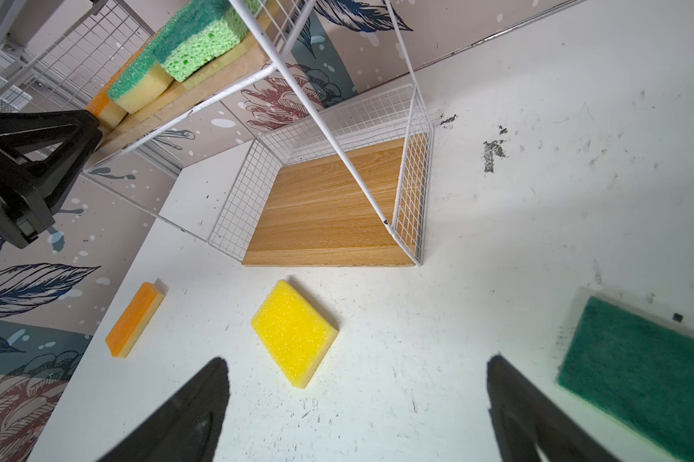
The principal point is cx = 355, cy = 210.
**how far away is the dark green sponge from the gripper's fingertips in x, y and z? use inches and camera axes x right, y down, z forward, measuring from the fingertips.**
(7.7, 2.1, 3.2)

